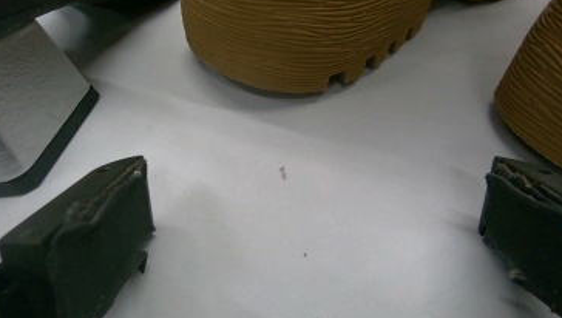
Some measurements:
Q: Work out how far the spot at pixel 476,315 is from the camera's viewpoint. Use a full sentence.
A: The camera depth at the spot at pixel 476,315 is 82 millimeters.
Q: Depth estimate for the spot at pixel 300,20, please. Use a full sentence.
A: Relative to the camera, the spot at pixel 300,20 sits at a depth of 106 millimeters.
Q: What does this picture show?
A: A pale surface with a few small specks on it, seen between dark gripper jaws, with brown ridged objects and a silvery-grey item with a black edge around it.
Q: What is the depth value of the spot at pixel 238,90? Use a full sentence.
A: The camera depth at the spot at pixel 238,90 is 138 millimeters.
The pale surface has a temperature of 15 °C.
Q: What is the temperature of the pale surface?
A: 15 °C
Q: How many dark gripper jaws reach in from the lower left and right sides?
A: Two
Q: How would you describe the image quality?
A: The image is somewhat soft and grainy, with fairly dim lighting.
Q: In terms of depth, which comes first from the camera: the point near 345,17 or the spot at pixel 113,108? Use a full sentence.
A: Of the two, the point near 345,17 and the spot at pixel 113,108, the one nearest the camera is the point near 345,17.
